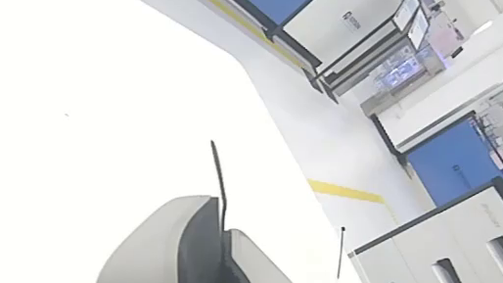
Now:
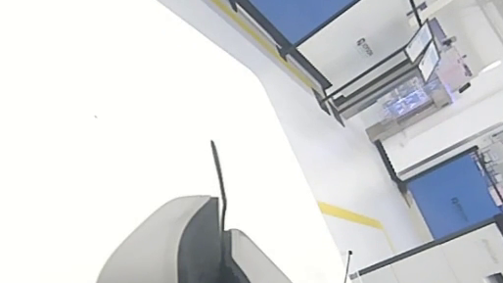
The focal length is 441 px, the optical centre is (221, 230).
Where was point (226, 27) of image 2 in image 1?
[208, 14]
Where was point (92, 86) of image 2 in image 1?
[61, 84]
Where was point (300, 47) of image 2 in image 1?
[286, 27]
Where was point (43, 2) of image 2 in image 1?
[2, 3]
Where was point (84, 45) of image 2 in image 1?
[50, 43]
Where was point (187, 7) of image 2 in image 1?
out of view
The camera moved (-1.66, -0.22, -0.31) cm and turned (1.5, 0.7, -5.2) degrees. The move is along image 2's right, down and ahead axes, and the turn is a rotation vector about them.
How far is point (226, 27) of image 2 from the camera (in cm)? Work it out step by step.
Same point in image 1: (208, 14)
Lens distortion: small
Without the rotation = (208, 14) rotated by (-1.5, -0.7, 5.2) degrees = (222, 28)
Shift in x = 222 − 226 = -4 px, too small to triangulate
Depth by eye ≈ 270.0 cm
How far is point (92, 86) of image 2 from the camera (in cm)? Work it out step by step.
Same point in image 1: (61, 84)
Lens distortion: small
Without the rotation = (61, 84) rotated by (-1.5, -0.7, 5.2) degrees = (70, 82)
Shift in x = 70 − 92 = -22 px
Pixels from centre = 70 − 221 = -151 px
Depth = (focal length × move right − pixels from centre × move ahead) / shift = (441 × (-1.66) − (-151) × (-0.31)) / (-22) = (-732.06 − 46.81) / (-22) = -778.87 / (-22) = 35.4 cm
